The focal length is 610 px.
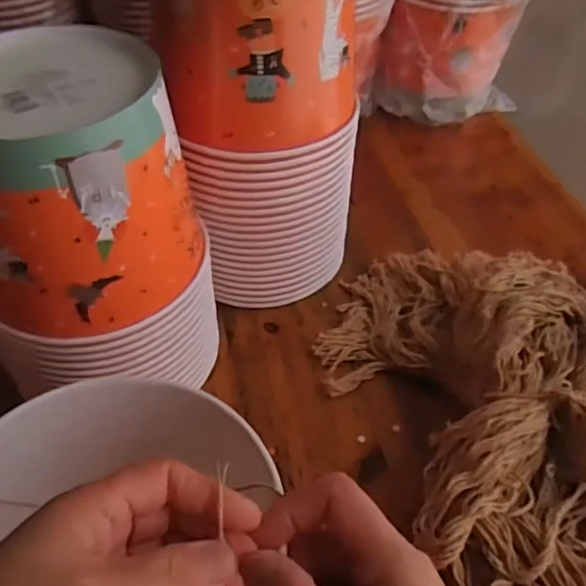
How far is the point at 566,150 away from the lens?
3.546 ft

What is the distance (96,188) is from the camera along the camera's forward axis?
0.32 meters

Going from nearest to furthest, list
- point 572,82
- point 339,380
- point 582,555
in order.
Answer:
point 582,555 < point 339,380 < point 572,82

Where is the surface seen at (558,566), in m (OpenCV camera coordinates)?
(0.140, 0.145, 0.331)

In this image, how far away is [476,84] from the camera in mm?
709

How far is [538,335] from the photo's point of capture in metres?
0.44

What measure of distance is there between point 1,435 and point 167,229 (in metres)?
0.15

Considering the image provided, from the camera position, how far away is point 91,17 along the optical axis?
2.004 feet

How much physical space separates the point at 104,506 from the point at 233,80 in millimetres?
277

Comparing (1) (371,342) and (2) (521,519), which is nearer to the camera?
(2) (521,519)

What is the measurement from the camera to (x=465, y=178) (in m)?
0.68

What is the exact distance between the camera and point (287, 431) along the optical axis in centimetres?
44.6

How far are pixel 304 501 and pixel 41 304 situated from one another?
0.20m

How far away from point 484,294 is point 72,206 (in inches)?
12.07

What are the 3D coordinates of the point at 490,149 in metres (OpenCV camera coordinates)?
(0.225, -0.166, 0.712)

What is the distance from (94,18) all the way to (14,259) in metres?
0.38

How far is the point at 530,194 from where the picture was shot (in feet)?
2.11

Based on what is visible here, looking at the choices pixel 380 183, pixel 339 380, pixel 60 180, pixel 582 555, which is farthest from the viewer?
pixel 380 183

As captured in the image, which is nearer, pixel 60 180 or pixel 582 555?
pixel 60 180

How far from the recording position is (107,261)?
34.2cm

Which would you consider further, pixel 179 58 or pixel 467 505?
pixel 179 58

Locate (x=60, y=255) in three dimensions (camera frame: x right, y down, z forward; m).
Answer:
(-0.129, -0.021, 0.329)

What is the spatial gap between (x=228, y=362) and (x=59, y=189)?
22.4 cm
